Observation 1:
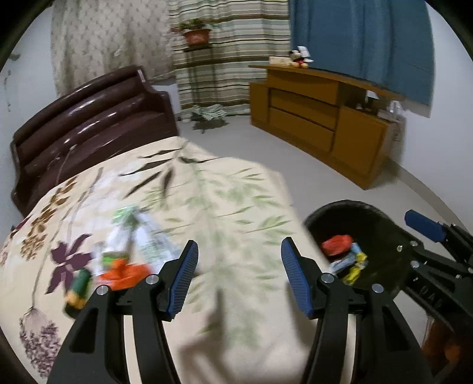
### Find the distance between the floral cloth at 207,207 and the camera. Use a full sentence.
The floral cloth at 207,207 lies at roughly 22.5 centimeters from the camera.

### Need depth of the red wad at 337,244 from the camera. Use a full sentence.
The depth at the red wad at 337,244 is 37.3 centimeters.

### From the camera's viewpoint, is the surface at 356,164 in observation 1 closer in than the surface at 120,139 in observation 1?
yep

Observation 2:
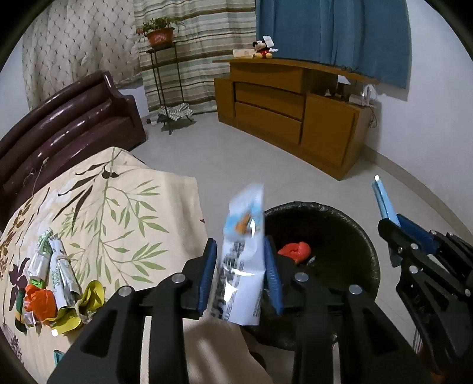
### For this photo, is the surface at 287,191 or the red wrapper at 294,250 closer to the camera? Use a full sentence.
The surface at 287,191 and the red wrapper at 294,250 differ in depth, and the closer of them is the red wrapper at 294,250.

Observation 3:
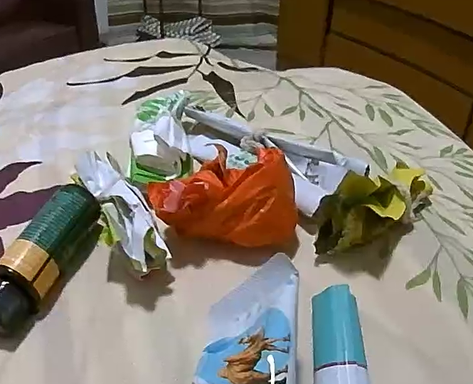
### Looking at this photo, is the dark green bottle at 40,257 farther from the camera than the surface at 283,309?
yep

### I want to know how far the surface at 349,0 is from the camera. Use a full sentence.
The surface at 349,0 is at a depth of 151.8 centimeters.

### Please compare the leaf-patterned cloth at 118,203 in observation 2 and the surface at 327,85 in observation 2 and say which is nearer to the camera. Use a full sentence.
Comparing how far the leaf-patterned cloth at 118,203 in observation 2 and the surface at 327,85 in observation 2 are from the camera, the nearer is the leaf-patterned cloth at 118,203 in observation 2.

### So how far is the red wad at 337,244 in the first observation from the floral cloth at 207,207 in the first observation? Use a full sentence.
The actual distance between the red wad at 337,244 in the first observation and the floral cloth at 207,207 in the first observation is close to 32.3 centimeters.

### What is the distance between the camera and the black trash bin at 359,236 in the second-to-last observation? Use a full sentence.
Measured from the camera, the black trash bin at 359,236 in the second-to-last observation is 25.4 centimeters away.

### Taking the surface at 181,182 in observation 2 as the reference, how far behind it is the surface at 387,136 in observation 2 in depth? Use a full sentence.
The distance from the camera to the surface at 387,136 in observation 2 exceeds that to the surface at 181,182 in observation 2 by 77.0 centimeters.

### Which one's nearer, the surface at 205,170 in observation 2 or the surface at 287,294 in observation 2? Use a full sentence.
From the camera's viewpoint, the closer of the surface at 205,170 in observation 2 and the surface at 287,294 in observation 2 is the surface at 287,294 in observation 2.

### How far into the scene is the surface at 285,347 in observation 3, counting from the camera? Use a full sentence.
The distance from the camera to the surface at 285,347 in observation 3 comes out to 11.0 centimeters.

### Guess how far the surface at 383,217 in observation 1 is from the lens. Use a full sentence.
Along the camera's viewing axis, the surface at 383,217 in observation 1 is 30.5 centimeters out.

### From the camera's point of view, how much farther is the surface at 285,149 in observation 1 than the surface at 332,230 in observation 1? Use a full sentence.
The extra depth of the surface at 285,149 in observation 1 over the surface at 332,230 in observation 1 is 108.7 centimeters.

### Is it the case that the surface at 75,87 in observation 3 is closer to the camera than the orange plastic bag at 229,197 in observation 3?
nope

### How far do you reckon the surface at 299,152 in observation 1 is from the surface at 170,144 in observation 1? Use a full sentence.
The distance of the surface at 299,152 in observation 1 from the surface at 170,144 in observation 1 is about 125.3 centimeters.

